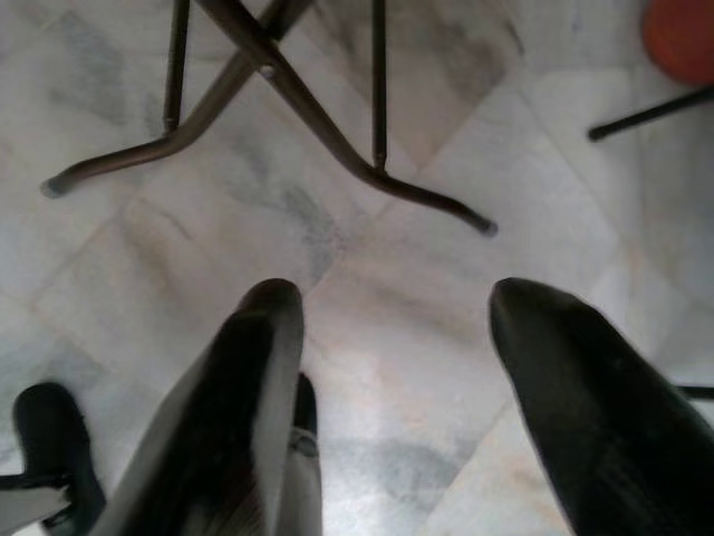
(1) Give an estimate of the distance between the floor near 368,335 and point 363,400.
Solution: About 9.1 centimeters.
